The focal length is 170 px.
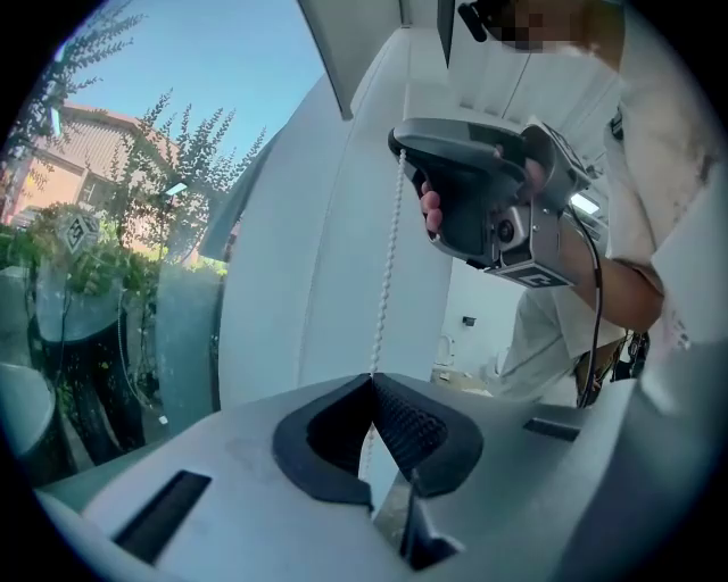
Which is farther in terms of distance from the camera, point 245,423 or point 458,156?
point 458,156

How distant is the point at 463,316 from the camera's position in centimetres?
232.9

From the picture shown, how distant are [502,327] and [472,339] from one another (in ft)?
1.71

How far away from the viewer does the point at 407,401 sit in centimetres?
7.0

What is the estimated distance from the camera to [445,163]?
0.11 meters

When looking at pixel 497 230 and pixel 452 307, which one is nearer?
pixel 497 230

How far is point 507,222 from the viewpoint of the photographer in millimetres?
103

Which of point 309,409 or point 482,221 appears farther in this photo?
point 482,221

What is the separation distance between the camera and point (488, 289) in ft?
7.58

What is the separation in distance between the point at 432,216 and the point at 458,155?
0.06 m

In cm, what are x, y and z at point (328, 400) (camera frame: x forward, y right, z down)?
(7.1, -1.7, 5.1)

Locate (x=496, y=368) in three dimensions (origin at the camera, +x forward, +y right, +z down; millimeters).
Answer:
(1918, 1807, 1080)

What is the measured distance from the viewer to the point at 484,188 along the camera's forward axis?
0.12 meters

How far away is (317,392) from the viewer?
0.08 metres

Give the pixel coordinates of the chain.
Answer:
(387, 273)

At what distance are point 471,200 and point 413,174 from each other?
5.9 cm

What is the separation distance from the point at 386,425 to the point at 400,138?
196mm

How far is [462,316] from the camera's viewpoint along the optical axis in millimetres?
2333
